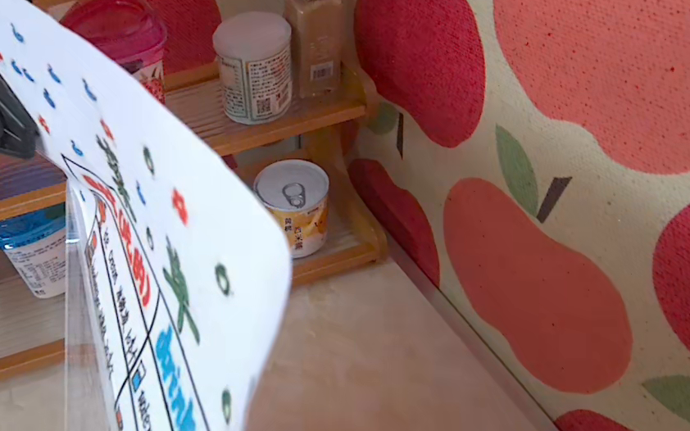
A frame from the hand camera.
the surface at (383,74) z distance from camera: 0.577 m.
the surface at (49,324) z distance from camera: 0.504 m.
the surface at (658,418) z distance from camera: 0.425 m.
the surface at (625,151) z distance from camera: 0.392 m.
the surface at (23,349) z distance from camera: 0.480 m.
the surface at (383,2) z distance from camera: 0.546 m.
